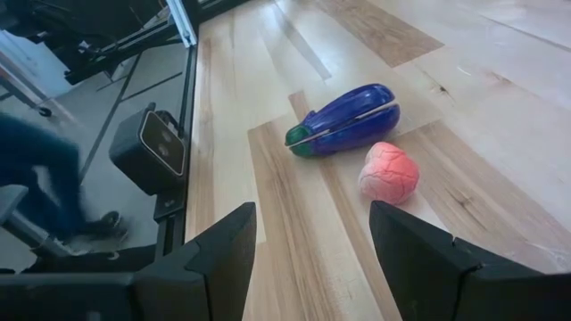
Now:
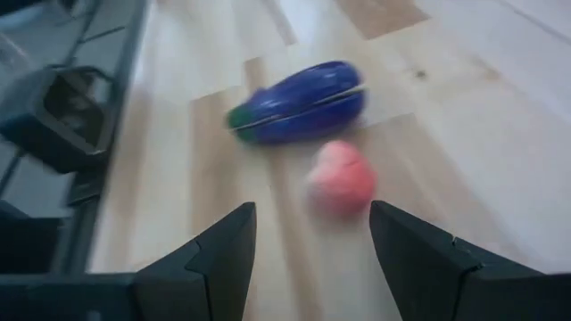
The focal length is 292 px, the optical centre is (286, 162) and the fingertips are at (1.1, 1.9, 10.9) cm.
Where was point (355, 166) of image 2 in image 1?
[401, 159]
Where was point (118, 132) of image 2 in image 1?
[190, 159]
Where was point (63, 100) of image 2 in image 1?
[157, 134]
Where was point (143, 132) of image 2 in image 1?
[211, 158]
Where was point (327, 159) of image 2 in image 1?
[377, 155]
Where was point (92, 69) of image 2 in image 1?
[165, 112]
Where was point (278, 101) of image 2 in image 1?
[326, 119]
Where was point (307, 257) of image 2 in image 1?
[367, 237]
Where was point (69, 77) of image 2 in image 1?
[157, 116]
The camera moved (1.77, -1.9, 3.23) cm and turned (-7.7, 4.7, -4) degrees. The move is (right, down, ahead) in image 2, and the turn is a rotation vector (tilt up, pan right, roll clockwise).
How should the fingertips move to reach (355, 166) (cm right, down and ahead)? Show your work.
In image 1: (401, 159)
Lens distortion: small
Corrected for the turn = (401, 159) rotated by (7.7, -4.7, 4) degrees = (376, 127)
Parallax in y = 127 − 166 = -39 px
Pixels from centre = 127 − 162 = -35 px
Depth = (focal length × move down − pixels from centre × move ahead) / parallax = (292 × (-1.9) − (-35) × 3.23) / (-39) = (-554.8 − (-113.05)) / (-39) = -441.75 / (-39) = 11.3 cm
Right of the camera = (x − centre x) × depth / focal length = (355 − 286) × 11.3 / 292 = 2.7 cm
Down from the camera = (y − centre y) × depth / focal length = (166 − 162) × 11.3 / 292 = 0.2 cm
Offset = (right, down, depth) − fingertips = (2.7, 0.2, 11.3) − (1.1, 1.9, 10.9) = (1.6, -1.7, 0.4) cm
If I closed now, would that point be between the fingertips? maybe
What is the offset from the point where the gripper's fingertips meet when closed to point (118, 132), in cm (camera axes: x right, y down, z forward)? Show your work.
In image 1: (190, 159)
Lens distortion: small
Corrected for the turn = (190, 159) rotated by (7.7, -4.7, 4) degrees = (163, 111)
Parallax in x = 163 − 118 = 45 px
Pixels from centre = 163 − 286 = -123 px
Depth = (focal length × move right − pixels from centre × move ahead) / parallax = (292 × 1.77 − (-123) × 3.23) / 45 = (516.84 − (-397.29)) / 45 = 914.13 / 45 = 20.3 cm
Right of the camera ≈ -11.9 cm
Down from the camera ≈ -2.1 cm
Offset = (right, down, depth) − fingertips = (-11.9, -2.1, 20.3) − (1.1, 1.9, 10.9) = (-13.0, -4.0, 9.4) cm
If I closed now, would that point be between the fingertips? no
